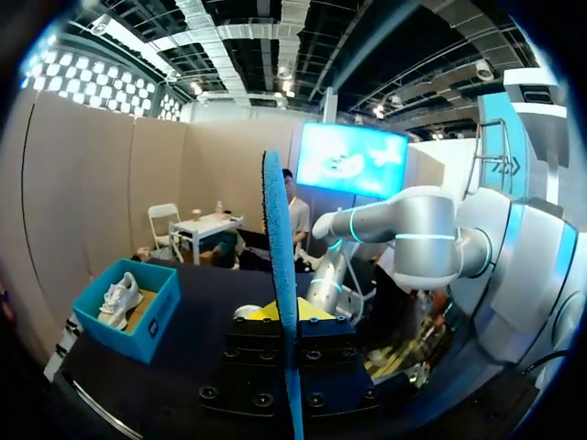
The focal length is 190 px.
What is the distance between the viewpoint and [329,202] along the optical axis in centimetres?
205.8

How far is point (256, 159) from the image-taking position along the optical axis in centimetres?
218.2

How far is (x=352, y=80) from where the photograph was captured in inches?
173.79

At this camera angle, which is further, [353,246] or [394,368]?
[394,368]

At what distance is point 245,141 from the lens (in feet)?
7.038

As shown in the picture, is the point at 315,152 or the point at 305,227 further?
the point at 305,227

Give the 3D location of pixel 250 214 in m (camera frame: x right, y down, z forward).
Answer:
(-0.501, -0.127, 2.333)

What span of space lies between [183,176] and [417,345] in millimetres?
3413

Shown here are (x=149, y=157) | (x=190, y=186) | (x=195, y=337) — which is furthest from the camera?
(x=190, y=186)

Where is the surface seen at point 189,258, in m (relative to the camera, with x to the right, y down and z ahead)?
(-0.979, 0.330, 1.652)

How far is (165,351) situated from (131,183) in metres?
2.133

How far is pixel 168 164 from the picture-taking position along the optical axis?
2.111 meters

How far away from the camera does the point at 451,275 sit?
0.850 ft

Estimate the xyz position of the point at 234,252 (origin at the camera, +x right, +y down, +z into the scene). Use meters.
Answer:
(-0.649, 0.317, 2.107)

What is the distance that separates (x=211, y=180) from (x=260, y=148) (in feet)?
2.430

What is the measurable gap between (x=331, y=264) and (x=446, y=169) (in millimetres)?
2856

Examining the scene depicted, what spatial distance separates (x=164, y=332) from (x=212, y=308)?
229 mm

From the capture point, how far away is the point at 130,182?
1.647 meters

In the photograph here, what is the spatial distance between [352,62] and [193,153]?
4.218m

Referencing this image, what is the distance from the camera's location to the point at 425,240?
0.262m

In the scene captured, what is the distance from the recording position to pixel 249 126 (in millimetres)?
2103

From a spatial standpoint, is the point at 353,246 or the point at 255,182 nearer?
the point at 353,246

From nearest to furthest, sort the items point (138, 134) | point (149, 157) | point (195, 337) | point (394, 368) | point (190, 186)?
1. point (195, 337)
2. point (394, 368)
3. point (138, 134)
4. point (149, 157)
5. point (190, 186)
